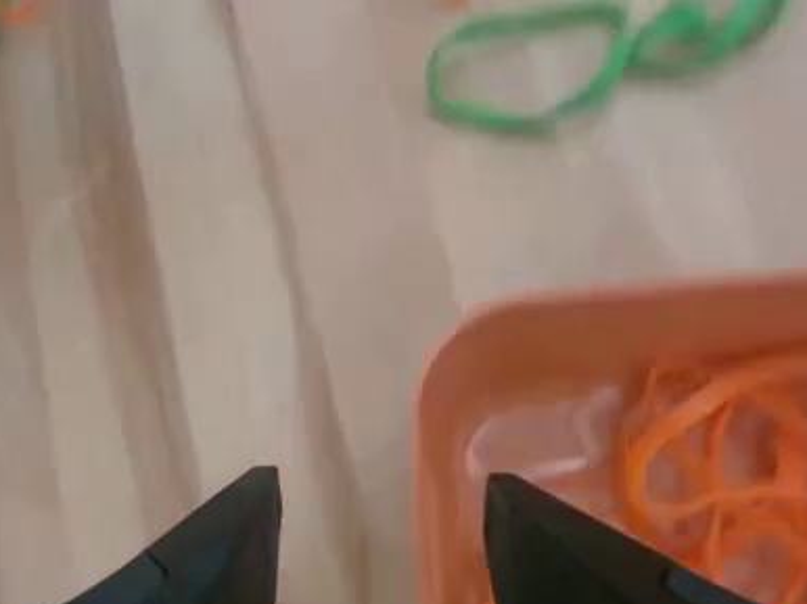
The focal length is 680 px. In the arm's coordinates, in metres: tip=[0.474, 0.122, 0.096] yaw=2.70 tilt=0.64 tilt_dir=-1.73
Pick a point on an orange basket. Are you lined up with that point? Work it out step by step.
Orange basket: pixel (542, 352)
Going straight down, the gripper lands at: (424, 520)
Error right in the picture ≈ 0.033 m
Error up in the picture ≈ 0.042 m
Picture right, in the arm's axes = (cos(yaw), sin(yaw)) = (cos(2.70), sin(2.70)) = (-0.904, 0.427)
Picture up, in the arm's axes = (-sin(yaw), cos(yaw)) = (-0.427, -0.904)
Move = error right × picture right + error up × picture up = 0.033 × (-0.904, 0.427) + 0.042 × (-0.427, -0.904) = (-0.048, -0.024) m
New position = tip + move = (0.474, 0.122) + (-0.048, -0.024) = (0.426, 0.098) m
Distance to move = √((-0.048)² + (-0.024)²) = 0.054 m
Lined up (within 0.02 m)? 0.054 ≥ 0.02, so no
